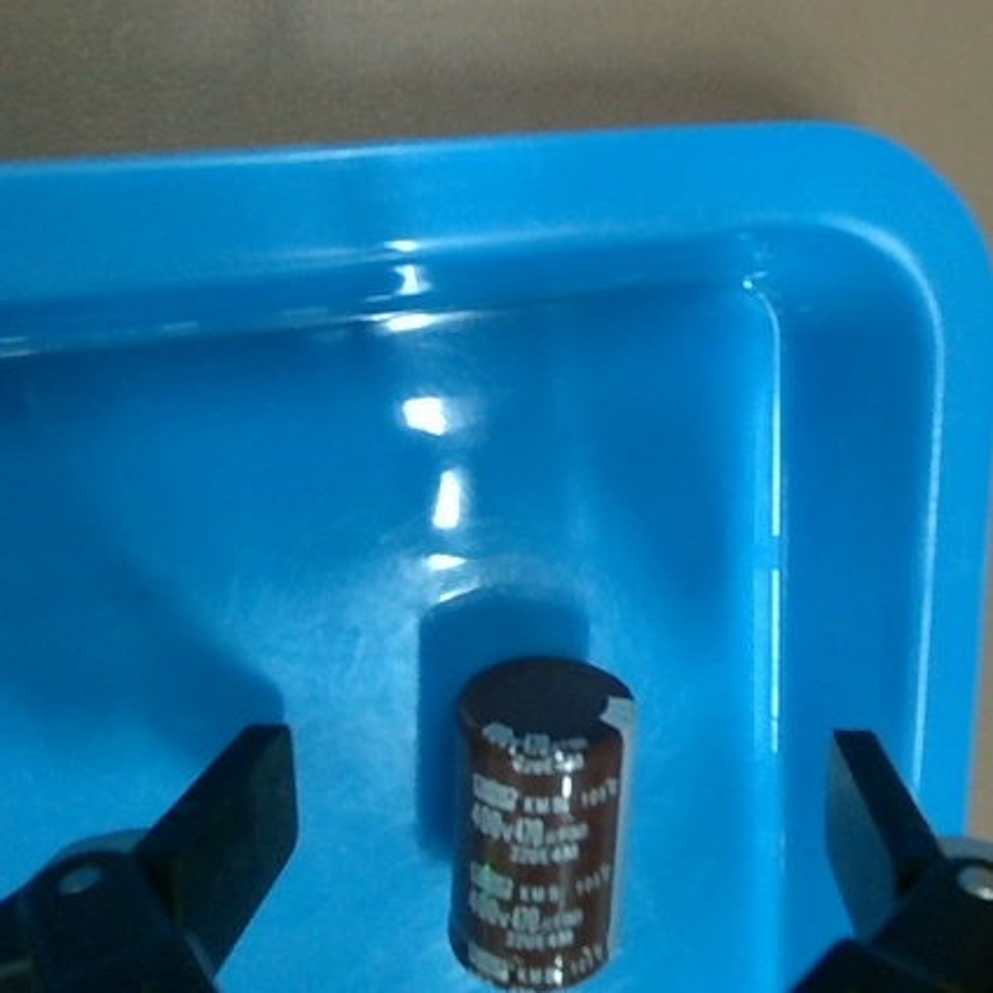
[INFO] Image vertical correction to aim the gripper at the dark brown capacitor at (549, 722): up
